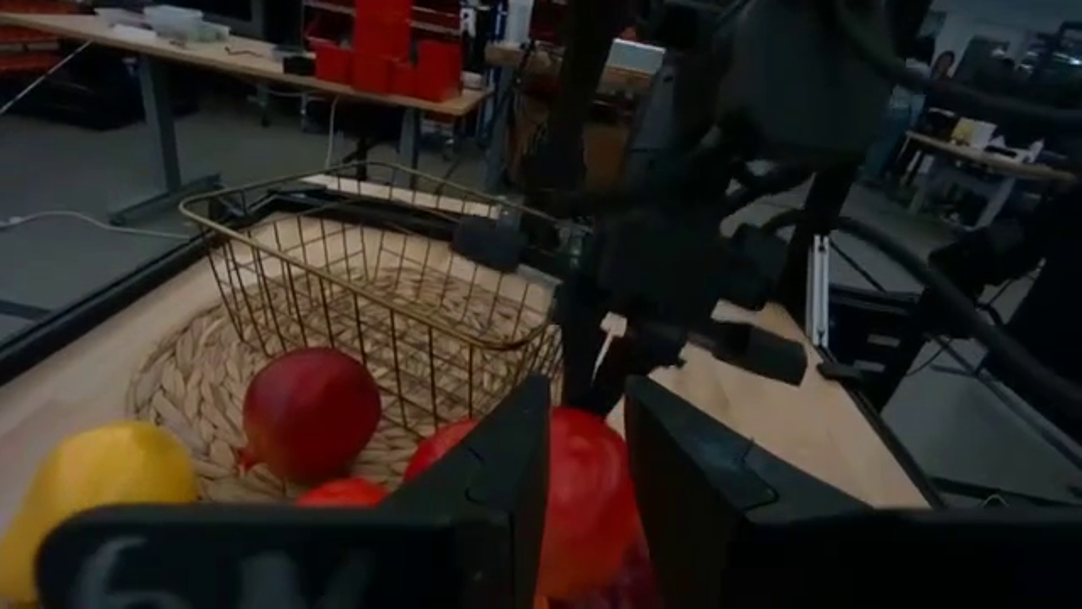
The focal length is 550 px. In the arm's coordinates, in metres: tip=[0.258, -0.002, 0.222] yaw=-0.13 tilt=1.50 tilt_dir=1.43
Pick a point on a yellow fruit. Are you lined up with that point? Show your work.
Yellow fruit: pixel (122, 464)
Spot straight below the gripper: below the picture
Gap right in the picture: about -0.195 m
Gap up in the picture: about 0.122 m
Picture right, in the arm's axes = (cos(yaw), sin(yaw)) = (cos(-0.13), sin(-0.13)) = (0.992, -0.130)
Picture up, in the arm's axes = (-sin(yaw), cos(yaw)) = (0.130, 0.992)
Move = gap right * picture right + gap up * picture up = -0.195 * (0.992, -0.130) + 0.122 * (0.130, 0.992) = (-0.178, 0.146) m
New position = tip + move = (0.258, -0.002) + (-0.178, 0.146) = (0.080, 0.144) m
Length of the move = sqrt((-0.178)^2 + 0.146^2) = 0.230 m
Lined up (within 0.02 m)? 0.230 >= 0.02, so no
